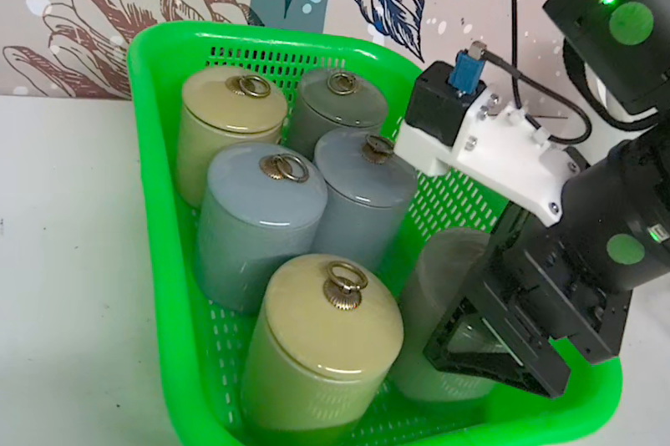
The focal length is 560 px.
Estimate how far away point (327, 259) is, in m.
0.328
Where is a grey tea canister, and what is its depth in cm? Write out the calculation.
Position in the image: (266, 188)
Edge pixels: (224, 307), (281, 147)
Span in pixels = √((281 - 224)² + (307 - 147)²) = 170 px
True span ≈ 11.0 cm
Distance from the camera = focal length × true span / span in pixels = 560 × 11.0 / 170 = 36.2 cm
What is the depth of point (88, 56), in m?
0.538
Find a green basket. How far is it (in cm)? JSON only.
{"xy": [456, 445], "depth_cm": 26.0}
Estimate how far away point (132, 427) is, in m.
0.320
